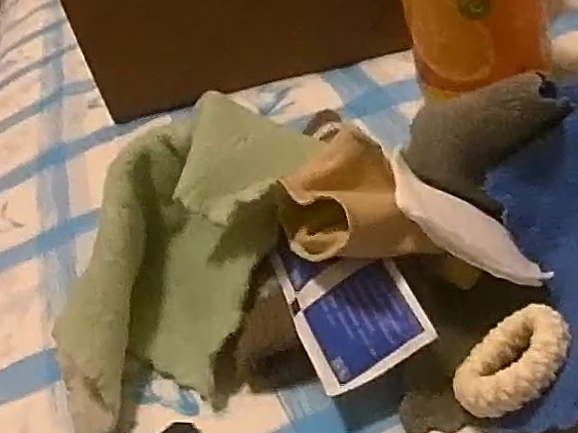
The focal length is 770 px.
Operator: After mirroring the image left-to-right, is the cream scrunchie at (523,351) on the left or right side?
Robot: left
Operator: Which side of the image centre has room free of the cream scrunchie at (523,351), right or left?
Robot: left
